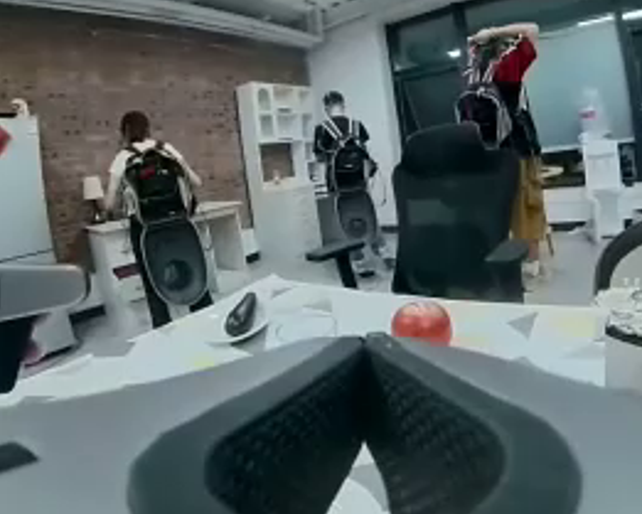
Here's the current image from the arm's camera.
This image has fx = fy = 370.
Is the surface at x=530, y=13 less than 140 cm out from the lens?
no
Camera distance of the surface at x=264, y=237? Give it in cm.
398.1 cm
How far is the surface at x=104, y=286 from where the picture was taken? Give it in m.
2.841 m
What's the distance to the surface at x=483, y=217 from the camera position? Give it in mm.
1223 mm
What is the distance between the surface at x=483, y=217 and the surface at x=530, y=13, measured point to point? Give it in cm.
327.4 cm
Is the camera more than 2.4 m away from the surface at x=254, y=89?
yes
